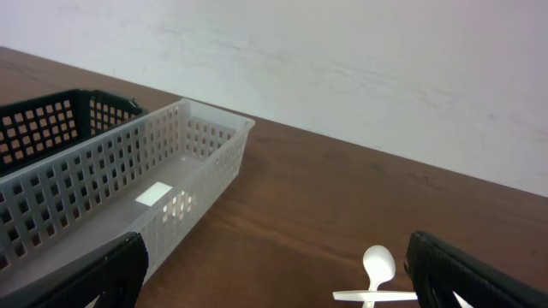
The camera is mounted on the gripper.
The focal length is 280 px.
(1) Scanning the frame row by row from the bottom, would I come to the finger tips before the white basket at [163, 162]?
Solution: yes
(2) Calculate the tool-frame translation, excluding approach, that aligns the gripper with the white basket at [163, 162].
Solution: 16.2 cm to the left / 11.2 cm down
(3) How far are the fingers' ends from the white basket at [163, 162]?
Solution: 35.3 cm
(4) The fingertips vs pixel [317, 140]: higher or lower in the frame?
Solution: lower
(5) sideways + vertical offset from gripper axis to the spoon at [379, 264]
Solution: 12.6 cm to the right / 18.3 cm down
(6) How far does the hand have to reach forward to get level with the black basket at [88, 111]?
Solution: 30.9 cm
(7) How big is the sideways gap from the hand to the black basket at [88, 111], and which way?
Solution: 26.4 cm to the left
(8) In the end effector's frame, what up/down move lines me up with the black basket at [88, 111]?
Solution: 3.9 cm down
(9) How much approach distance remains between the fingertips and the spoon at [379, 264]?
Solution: 16.9 cm
